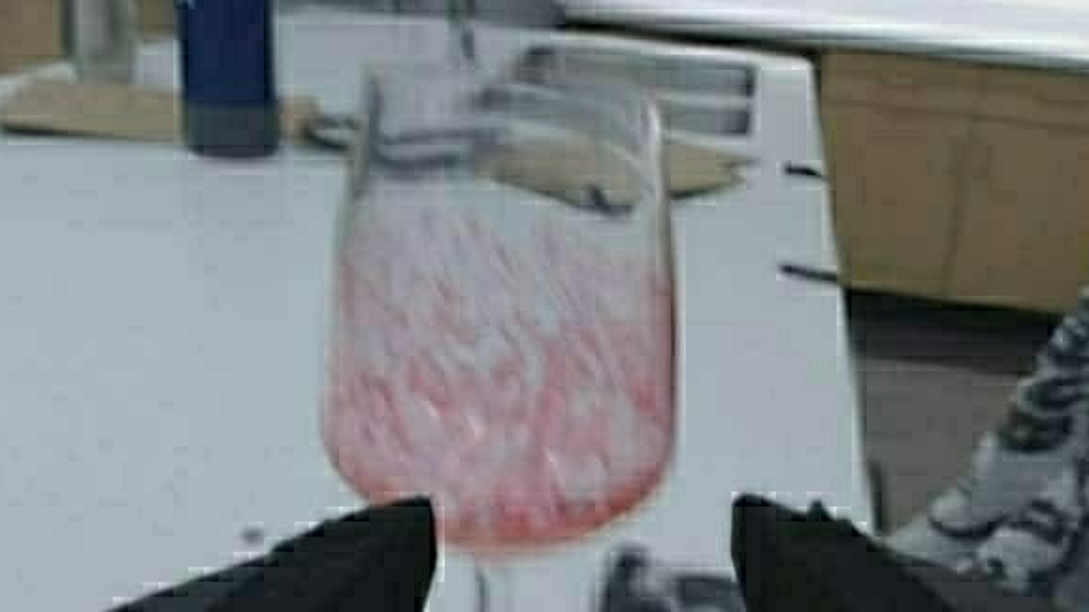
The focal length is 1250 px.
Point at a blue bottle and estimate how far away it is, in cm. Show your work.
Pixel: (228, 93)
Opposite edges: (184, 77), (274, 72)
Size in pixels = √((274 − 184)² + (77 − 72)²) = 90 px
Actual size ≈ 8.0 cm
Distance = focal length × actual size ÷ size in pixels = 1250 × 8.0 ÷ 90 = 111.1 cm
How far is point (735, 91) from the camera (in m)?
1.909
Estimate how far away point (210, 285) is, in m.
0.809
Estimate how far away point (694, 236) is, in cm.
98.5
